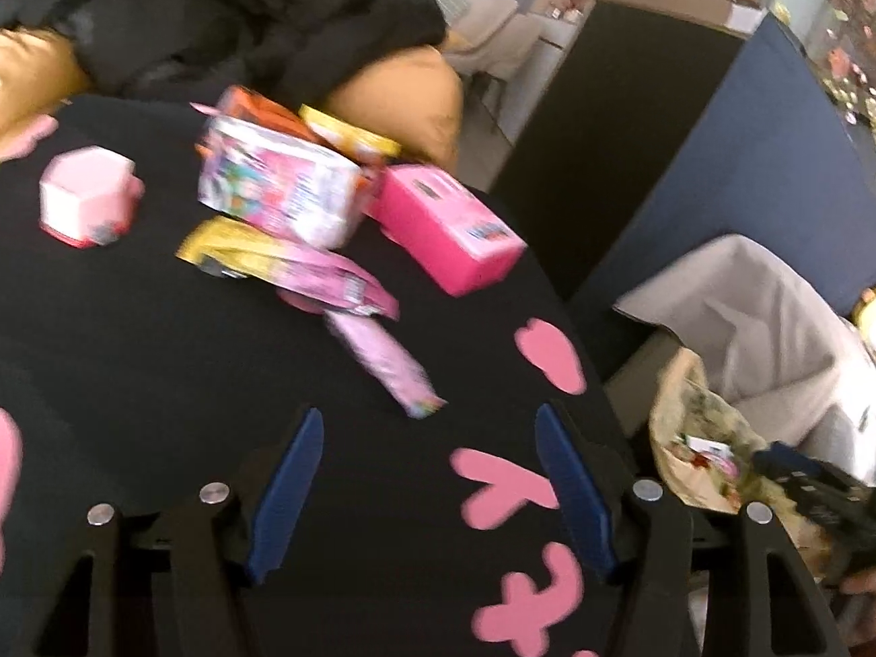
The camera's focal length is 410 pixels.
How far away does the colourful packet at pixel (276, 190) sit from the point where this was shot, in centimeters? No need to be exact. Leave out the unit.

24

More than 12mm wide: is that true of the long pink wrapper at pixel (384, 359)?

yes

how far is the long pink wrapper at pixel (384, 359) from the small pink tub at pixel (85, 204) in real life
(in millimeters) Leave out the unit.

205

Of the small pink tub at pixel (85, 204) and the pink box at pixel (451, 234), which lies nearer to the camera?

small pink tub

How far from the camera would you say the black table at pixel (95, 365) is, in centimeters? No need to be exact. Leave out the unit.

15

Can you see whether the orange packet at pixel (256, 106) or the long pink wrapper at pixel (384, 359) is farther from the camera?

orange packet

